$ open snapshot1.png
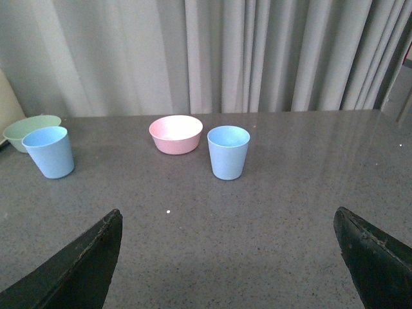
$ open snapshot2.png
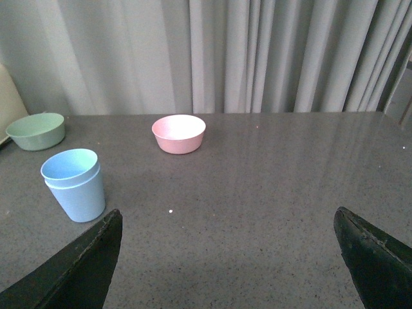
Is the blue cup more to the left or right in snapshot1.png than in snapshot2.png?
right
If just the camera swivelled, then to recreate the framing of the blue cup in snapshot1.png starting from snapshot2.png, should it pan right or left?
left
